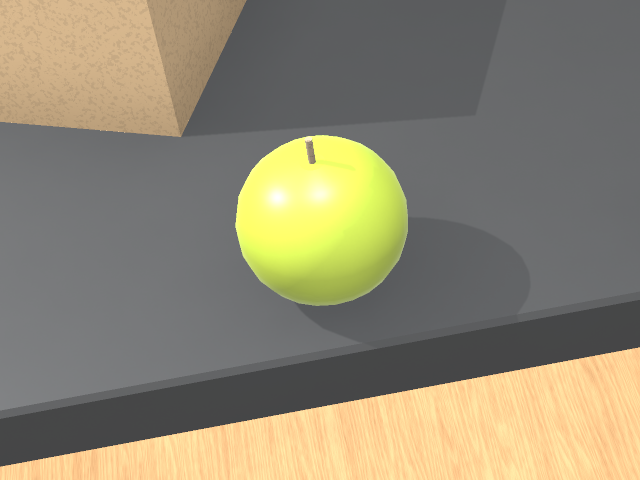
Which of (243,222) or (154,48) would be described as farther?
(154,48)

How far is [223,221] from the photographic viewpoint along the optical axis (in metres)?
0.530

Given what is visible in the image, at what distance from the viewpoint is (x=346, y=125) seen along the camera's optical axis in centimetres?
56.1

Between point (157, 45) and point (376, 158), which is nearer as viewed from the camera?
point (376, 158)

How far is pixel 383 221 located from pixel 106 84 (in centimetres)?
15.4

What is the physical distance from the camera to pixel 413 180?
534 mm

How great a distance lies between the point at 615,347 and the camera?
497mm

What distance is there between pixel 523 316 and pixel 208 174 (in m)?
0.145

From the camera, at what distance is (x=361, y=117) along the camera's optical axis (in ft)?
1.850

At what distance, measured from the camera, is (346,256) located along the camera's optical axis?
45.8 centimetres

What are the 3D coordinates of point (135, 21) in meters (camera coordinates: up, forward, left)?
(0.084, 0.530, 0.071)

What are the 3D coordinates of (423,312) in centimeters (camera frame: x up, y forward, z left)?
(-2.5, 48.6, -3.6)

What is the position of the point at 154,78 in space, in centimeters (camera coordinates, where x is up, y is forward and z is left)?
(6.4, 54.9, 6.6)

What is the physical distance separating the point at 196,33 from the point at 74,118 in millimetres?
62

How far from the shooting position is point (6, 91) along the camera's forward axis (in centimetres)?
57.6

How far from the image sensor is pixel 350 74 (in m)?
0.584

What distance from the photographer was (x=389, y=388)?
19.51 inches

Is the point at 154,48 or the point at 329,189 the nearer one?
the point at 329,189

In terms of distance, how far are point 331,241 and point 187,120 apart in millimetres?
142

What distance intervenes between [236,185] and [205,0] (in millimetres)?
89

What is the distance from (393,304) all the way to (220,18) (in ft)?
0.579
